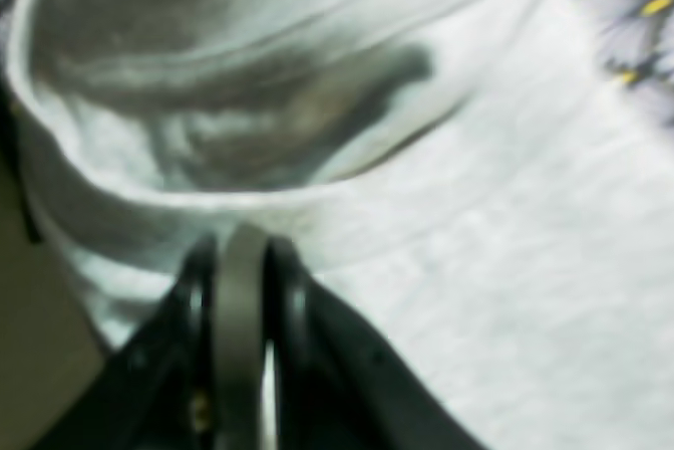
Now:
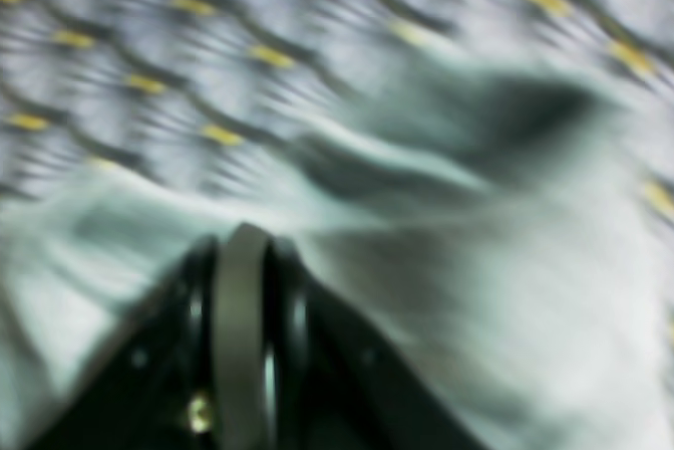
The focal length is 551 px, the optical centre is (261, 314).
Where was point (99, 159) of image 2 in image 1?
[122, 50]
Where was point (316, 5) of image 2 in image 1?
out of view
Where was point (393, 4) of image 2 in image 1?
out of view
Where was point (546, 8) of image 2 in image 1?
out of view
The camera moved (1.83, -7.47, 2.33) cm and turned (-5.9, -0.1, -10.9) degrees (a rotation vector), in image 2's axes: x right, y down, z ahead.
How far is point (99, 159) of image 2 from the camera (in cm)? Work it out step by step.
In image 1: (122, 50)
Lens distortion: small
Without the rotation = (122, 50) rotated by (5.9, 0.1, 10.9) degrees = (176, -47)
Parallax in y = -47 − 159 = -206 px
Pixels from centre = -47 − 314 = -361 px
Depth = (focal length × move down − pixels from centre × move ahead) / parallax = (551 × (-7.47) − (-361) × 2.33) / (-206) = (-4115.97 − (-841.13)) / (-206) = -3274.84 / (-206) = 15.9 cm
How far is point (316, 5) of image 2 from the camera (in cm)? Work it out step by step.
In image 1: out of view, so can't triangulate
Depth ≈ 15.1 cm
